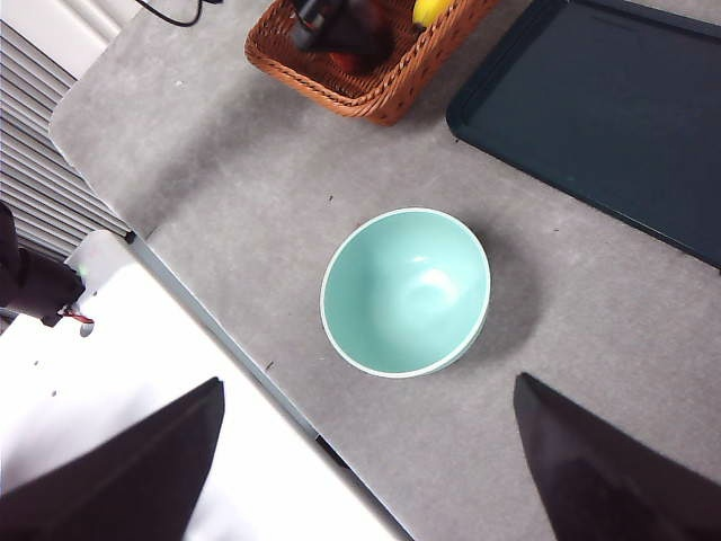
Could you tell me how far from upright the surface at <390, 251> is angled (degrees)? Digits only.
28
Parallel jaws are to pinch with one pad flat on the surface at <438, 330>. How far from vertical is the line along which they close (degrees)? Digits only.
15
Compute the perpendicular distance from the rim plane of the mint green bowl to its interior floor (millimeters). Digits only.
64
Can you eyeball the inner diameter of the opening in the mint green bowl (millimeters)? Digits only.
109
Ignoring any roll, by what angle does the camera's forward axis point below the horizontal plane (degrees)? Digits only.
58
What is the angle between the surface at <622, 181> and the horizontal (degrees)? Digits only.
1
